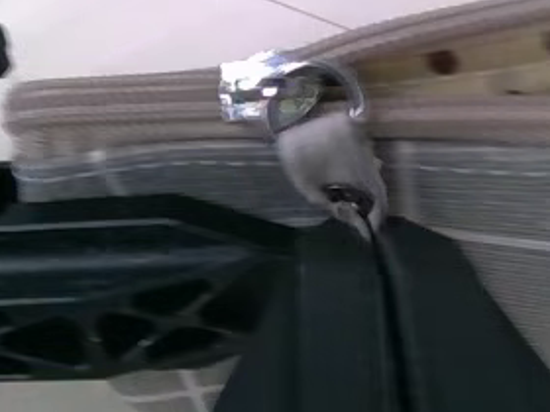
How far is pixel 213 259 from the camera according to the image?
98 mm

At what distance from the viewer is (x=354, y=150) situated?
0.091m

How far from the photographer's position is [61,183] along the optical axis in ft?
0.348

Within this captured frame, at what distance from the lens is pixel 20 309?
101 mm

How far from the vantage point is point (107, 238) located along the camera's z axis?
101 mm

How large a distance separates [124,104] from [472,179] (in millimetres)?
46

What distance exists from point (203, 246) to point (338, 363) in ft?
0.118

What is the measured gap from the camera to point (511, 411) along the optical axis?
63 millimetres

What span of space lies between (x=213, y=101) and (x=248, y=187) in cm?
1.3

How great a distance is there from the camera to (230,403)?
0.217ft

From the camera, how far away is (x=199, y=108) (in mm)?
99

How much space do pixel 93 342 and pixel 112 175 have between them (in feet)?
0.074

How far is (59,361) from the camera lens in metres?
0.110

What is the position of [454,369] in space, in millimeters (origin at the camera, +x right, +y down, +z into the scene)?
(15, 14, 66)

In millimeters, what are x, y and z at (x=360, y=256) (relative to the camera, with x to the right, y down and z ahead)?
(9, 5, 86)

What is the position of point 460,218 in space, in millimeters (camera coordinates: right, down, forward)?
(25, 2, 104)

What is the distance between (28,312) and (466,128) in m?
0.060
